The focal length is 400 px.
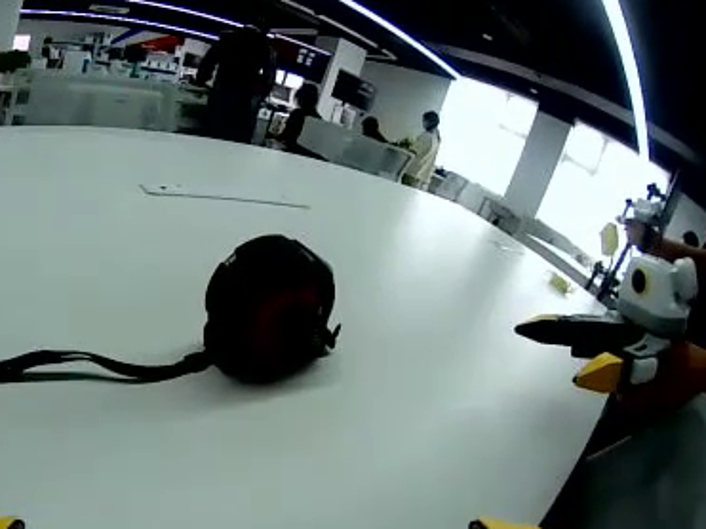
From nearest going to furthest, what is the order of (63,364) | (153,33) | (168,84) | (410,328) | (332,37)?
(63,364) < (410,328) < (168,84) < (153,33) < (332,37)

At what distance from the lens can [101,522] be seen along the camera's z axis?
4.67 inches

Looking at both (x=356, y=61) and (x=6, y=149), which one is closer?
(x=6, y=149)

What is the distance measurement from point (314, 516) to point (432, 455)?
110 millimetres

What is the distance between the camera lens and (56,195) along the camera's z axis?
1.311ft

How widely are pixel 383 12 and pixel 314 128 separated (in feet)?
14.360

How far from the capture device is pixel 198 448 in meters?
0.182

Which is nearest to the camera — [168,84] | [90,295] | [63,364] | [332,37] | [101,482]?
[101,482]

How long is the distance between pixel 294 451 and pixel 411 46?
22.852ft

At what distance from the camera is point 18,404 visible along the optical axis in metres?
0.146

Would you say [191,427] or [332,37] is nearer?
[191,427]

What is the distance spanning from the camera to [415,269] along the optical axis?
0.636 metres

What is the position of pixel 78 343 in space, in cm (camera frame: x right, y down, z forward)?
(-17.2, 4.4, 20.8)

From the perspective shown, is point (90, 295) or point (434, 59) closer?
point (90, 295)

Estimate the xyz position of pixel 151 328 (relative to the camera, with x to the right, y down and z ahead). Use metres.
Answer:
(-0.140, 0.041, 0.253)

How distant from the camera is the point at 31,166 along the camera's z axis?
469 mm

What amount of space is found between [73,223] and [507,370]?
51.0cm

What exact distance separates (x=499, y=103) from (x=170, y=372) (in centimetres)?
685.6

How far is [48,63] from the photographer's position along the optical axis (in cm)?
351.6

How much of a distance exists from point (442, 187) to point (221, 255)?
5.818 meters

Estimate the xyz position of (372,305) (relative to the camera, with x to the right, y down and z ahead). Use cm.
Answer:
(2.1, 4.3, 43.3)

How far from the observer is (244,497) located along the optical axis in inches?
6.53

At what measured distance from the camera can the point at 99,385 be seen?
0.188 meters
